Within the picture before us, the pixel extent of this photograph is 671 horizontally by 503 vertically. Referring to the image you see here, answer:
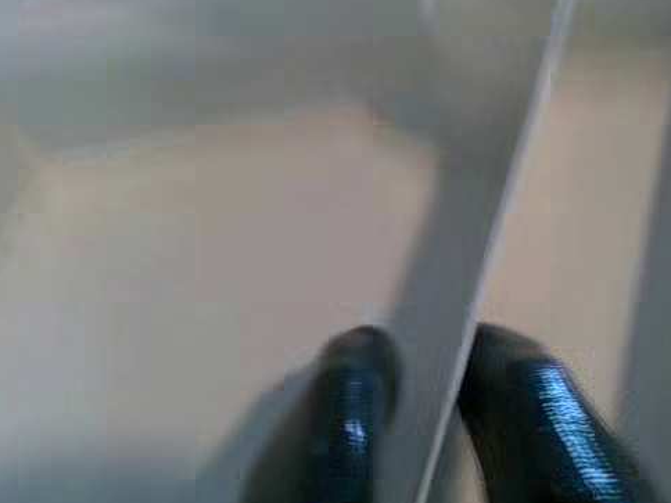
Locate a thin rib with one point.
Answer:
(492, 240)

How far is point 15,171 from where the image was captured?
0.651ft

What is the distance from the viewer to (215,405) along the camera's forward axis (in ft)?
0.411

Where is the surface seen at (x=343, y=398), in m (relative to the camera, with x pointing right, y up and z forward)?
(0.001, -0.019, 0.071)

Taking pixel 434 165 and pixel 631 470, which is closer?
pixel 631 470

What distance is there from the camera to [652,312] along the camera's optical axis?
0.365 feet

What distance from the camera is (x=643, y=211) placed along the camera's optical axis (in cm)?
12.5

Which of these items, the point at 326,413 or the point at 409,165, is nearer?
the point at 326,413

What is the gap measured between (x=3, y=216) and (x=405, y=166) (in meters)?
0.136

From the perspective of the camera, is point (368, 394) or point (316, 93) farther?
point (316, 93)

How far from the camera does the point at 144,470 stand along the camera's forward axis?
4.75 inches

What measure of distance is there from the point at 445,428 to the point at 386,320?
1.33 inches

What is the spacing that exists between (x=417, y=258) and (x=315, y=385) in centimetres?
6.4

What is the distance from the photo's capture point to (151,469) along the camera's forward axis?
0.120m

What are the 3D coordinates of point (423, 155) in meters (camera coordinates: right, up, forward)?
(0.024, 0.026, 0.152)

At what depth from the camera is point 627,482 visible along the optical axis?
0.190 ft

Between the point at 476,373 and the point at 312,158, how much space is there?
0.097 metres

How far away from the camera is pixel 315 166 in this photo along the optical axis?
163mm
